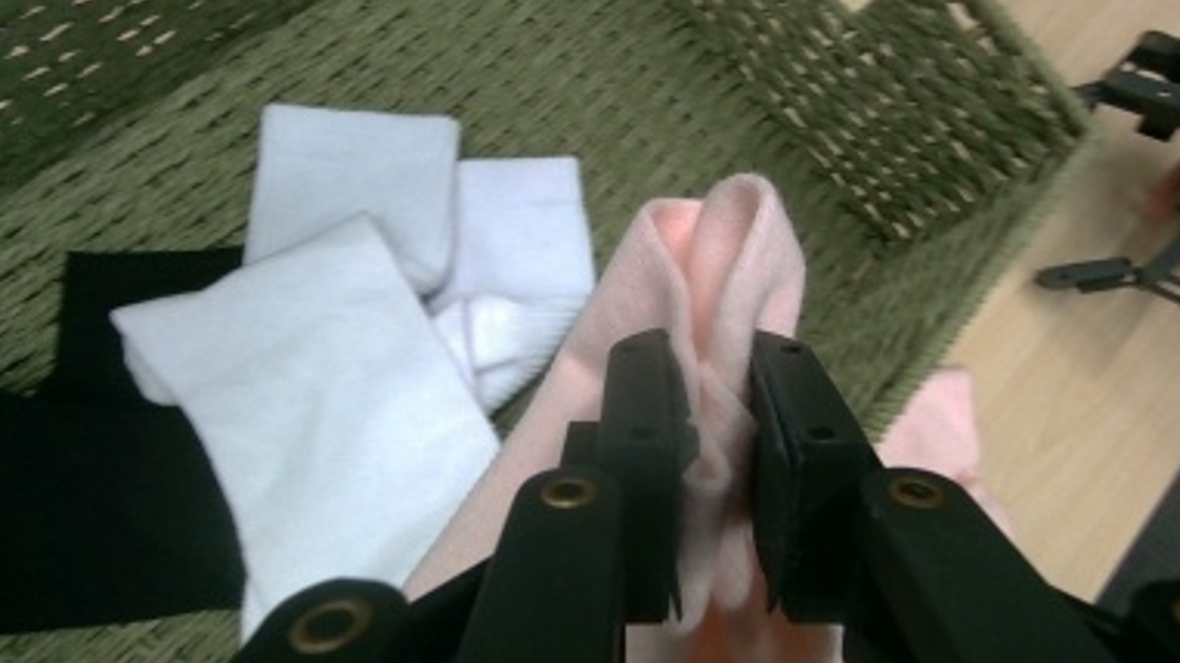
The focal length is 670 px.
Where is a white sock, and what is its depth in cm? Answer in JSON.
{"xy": [295, 354], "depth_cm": 21.3}
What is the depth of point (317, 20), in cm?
26.3
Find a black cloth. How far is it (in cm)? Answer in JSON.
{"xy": [109, 528], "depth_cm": 20.3}
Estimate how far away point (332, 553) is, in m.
0.21
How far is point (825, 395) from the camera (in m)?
0.09
